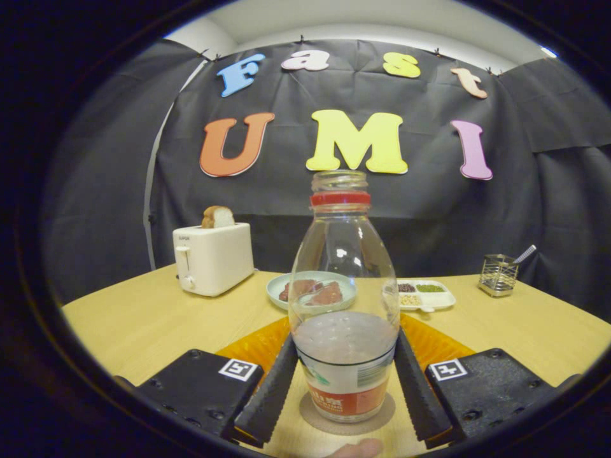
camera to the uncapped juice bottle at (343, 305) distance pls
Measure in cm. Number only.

8.4

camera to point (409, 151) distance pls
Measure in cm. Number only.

61.4

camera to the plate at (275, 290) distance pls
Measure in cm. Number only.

46.3

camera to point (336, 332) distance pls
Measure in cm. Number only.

8.2

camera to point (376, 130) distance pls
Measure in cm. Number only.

63.8

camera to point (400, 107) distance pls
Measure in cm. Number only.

61.7

